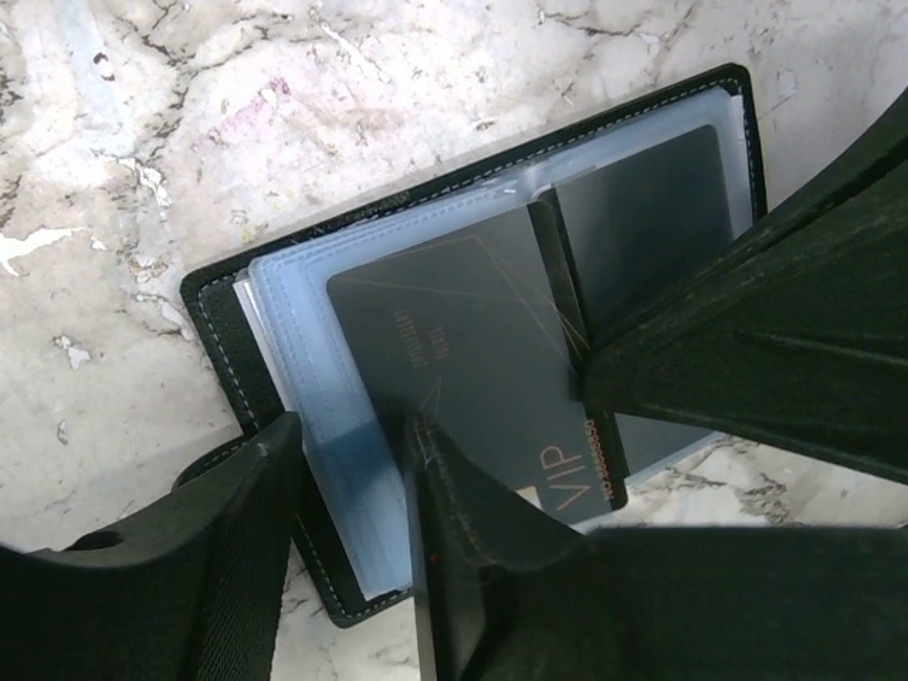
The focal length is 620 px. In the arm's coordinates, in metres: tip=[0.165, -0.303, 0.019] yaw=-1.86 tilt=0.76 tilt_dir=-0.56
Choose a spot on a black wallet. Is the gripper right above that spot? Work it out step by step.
Black wallet: pixel (206, 290)
Where the gripper would land: (349, 421)
Error right in the image ≈ -0.033 m
Error up in the image ≈ 0.033 m
Image right, in the arm's axes = (cos(yaw), sin(yaw)) = (cos(-1.86), sin(-1.86)) = (-0.285, -0.958)
Image up, in the arm's axes = (-sin(yaw), cos(yaw)) = (0.958, -0.285)
Move = error right × image right + error up × image up = -0.033 × (-0.285, -0.958) + 0.033 × (0.958, -0.285) = (0.041, 0.022) m
New position = tip + move = (0.165, -0.303) + (0.041, 0.022) = (0.206, -0.281) m
Distance to move = √(0.041² + 0.022²) = 0.047 m
Lined up (within 0.02 m)? 0.047 ≥ 0.02, so no
